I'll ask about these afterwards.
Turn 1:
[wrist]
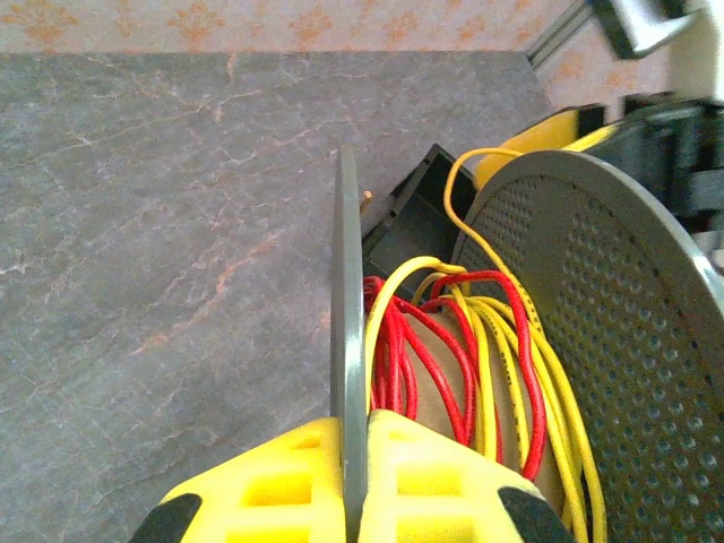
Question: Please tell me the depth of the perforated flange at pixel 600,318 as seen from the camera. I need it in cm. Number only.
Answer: 12.5

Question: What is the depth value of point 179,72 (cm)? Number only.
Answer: 49.5

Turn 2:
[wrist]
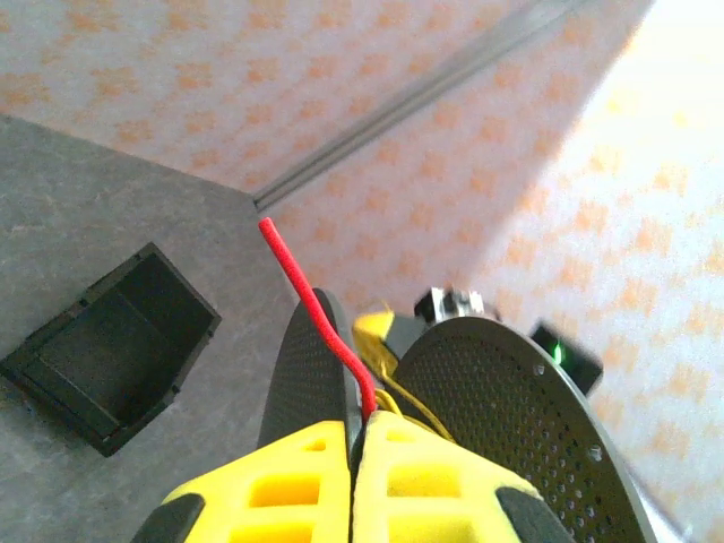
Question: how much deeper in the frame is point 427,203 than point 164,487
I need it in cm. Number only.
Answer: 37.8

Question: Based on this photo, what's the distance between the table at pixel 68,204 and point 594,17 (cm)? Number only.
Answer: 82.7

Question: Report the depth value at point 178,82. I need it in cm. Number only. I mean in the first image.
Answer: 49.1

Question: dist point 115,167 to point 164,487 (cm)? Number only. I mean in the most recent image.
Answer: 41.8

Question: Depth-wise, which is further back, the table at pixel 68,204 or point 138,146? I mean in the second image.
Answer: point 138,146

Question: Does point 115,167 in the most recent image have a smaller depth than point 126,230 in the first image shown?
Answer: no

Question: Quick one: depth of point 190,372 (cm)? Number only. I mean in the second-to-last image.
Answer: 40.1

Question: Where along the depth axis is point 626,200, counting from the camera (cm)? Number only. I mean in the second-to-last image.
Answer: 11.5

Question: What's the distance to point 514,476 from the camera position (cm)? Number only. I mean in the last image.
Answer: 6.6

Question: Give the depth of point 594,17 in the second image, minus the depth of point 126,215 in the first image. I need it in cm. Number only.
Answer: 30.1

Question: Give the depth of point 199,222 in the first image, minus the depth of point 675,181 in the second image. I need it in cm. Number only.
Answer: -22.5

